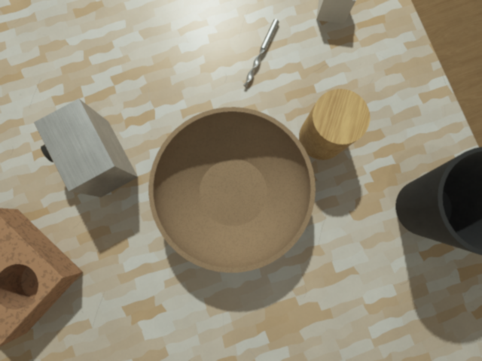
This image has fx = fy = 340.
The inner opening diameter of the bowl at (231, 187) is 12.5 cm.
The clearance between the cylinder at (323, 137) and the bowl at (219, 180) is 1.0 cm.
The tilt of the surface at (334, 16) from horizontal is 90 degrees.
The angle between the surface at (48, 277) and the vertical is 90 degrees.
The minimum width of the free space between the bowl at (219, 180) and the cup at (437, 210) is 7.7 cm.
